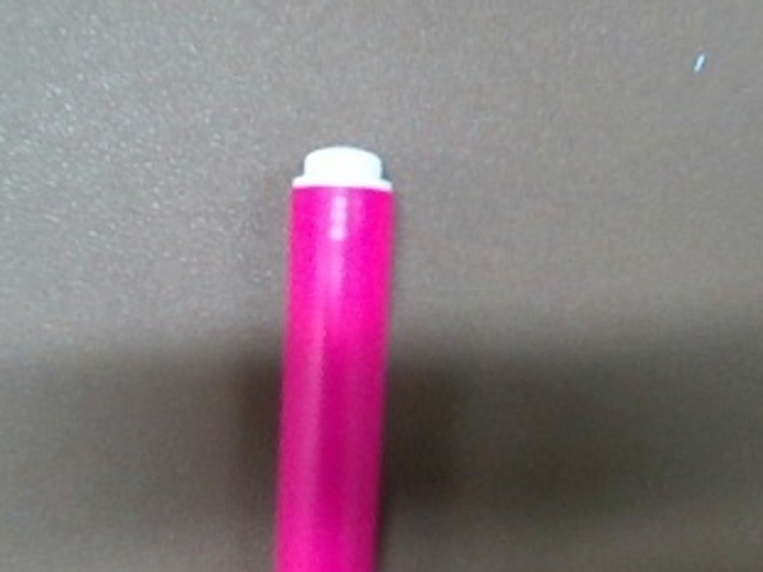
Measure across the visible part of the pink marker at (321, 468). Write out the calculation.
True size ≈ 1.4 cm
Edge pixels: (280, 466), (378, 471)
Size in pixels = √((378 − 280)² + (471 − 466)²) = 98 px
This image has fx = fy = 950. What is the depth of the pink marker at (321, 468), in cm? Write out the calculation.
Distance = focal length × true size ÷ size in pixels = 950 × 1.4 ÷ 98 = 13.6 cm
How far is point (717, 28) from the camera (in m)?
0.153
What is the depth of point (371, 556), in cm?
14.1
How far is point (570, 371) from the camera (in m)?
0.155
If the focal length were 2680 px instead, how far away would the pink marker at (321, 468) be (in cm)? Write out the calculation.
Distance = focal length × true size ÷ size in pixels = 2680 × 1.4 ÷ 98 = 38.3 cm
